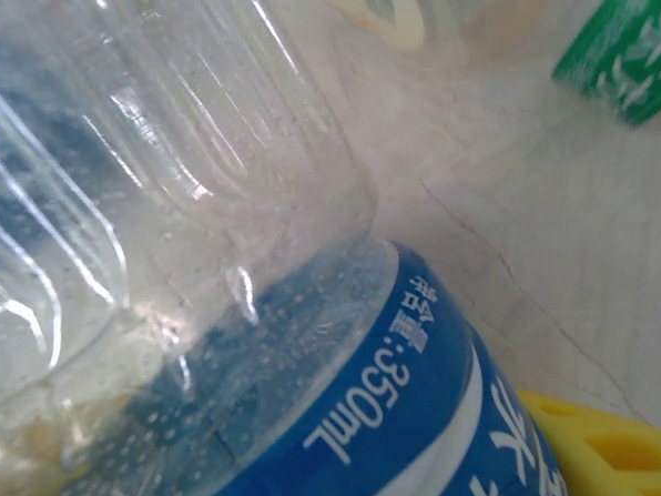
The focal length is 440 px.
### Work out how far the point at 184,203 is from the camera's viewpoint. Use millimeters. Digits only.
124

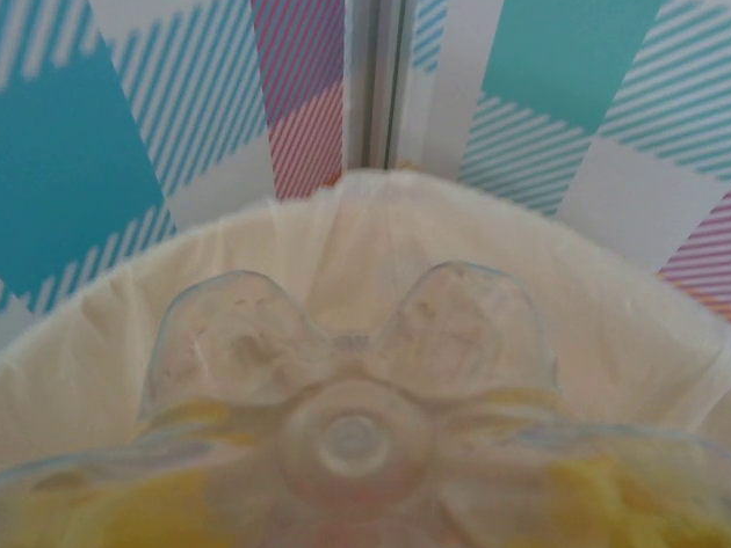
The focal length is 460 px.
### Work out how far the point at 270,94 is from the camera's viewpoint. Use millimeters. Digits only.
291

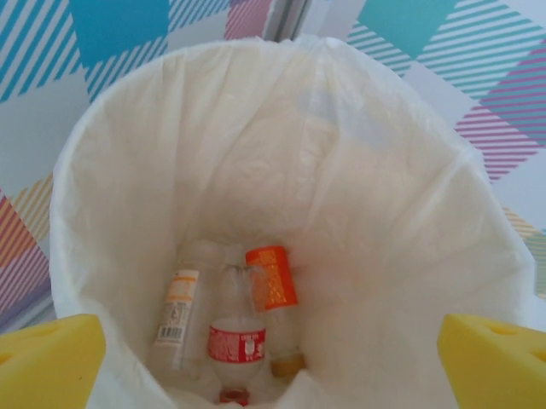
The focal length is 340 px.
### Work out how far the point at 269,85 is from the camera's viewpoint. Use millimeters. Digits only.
266

